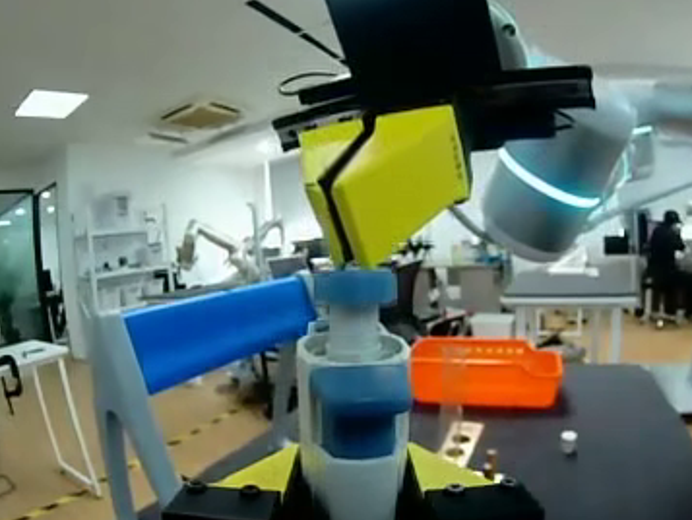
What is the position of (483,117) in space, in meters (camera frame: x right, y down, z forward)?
(0.053, -0.056, 0.148)

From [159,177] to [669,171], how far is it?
6.755 metres

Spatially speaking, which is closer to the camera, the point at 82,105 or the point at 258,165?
the point at 82,105

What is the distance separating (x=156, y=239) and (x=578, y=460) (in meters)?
5.314

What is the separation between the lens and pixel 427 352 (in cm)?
84.1

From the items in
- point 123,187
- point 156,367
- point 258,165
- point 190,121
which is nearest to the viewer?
point 156,367

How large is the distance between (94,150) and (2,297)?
237.5 centimetres

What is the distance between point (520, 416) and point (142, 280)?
4942 mm

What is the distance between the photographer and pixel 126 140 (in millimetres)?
4535

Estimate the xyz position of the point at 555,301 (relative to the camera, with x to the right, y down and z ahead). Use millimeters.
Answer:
(990, 183, 1765)

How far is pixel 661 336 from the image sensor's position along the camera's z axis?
3.180 meters

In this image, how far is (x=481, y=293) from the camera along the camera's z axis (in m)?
3.991

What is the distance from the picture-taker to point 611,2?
198.5 cm

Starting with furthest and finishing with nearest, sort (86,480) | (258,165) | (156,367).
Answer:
(258,165), (86,480), (156,367)

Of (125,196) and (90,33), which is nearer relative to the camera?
(90,33)

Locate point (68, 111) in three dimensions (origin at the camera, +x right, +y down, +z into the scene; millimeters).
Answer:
(-2616, -1468, 3084)

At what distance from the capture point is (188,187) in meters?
5.619

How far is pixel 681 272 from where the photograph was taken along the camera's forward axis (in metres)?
3.519

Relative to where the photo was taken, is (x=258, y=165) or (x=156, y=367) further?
(x=258, y=165)

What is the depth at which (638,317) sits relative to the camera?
4051 mm

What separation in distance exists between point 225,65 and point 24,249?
13.170 feet

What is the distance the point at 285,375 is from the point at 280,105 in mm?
4270

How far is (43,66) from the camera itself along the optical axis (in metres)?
2.215
